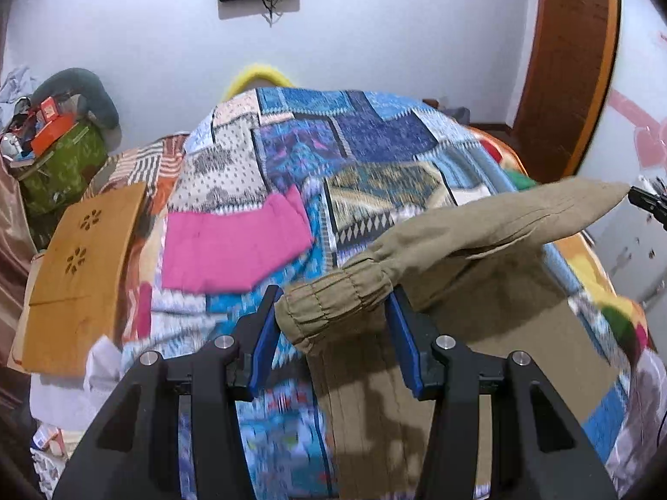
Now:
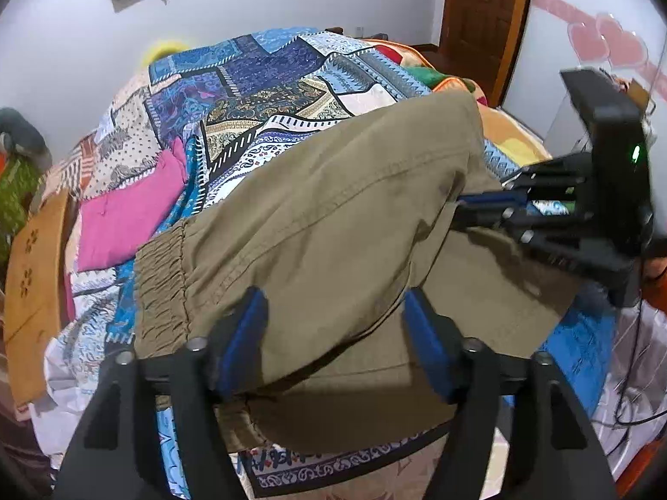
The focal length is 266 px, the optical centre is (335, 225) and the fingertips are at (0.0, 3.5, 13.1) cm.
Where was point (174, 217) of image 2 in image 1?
[294, 274]
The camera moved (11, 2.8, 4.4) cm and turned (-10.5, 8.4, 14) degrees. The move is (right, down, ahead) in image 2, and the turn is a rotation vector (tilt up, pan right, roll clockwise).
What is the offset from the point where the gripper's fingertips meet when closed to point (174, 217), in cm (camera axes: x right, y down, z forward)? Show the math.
Match in image 1: (294, 274)
Lens distortion: too large to triangulate
Depth by eye: about 28.8 cm
Right of the camera: about -20.2 cm
Down from the camera: about -0.9 cm
Offset = (right, down, depth) - fingertips = (-20.2, -0.9, 28.8) - (0.0, 3.5, 13.1) = (-20.2, -4.4, 15.7) cm
Between the fingers? no
